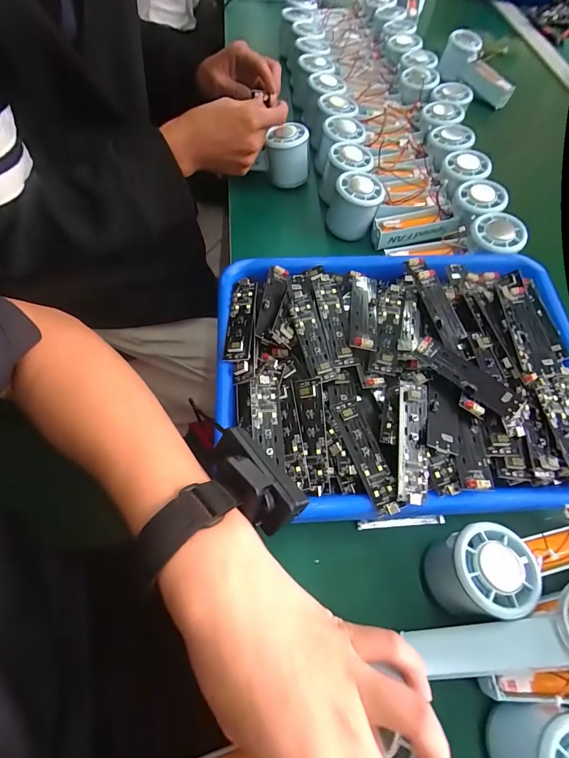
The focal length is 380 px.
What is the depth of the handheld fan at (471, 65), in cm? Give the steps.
Edges: (445, 47), (514, 89)
Real size ~ 14.0 cm
Size in the image = sqrt((514 - 445)**2 + (89 - 47)**2) = 81 px
Distance = focal length * real size / size in the image = 380 * 14.0 / 81 = 65.7 cm
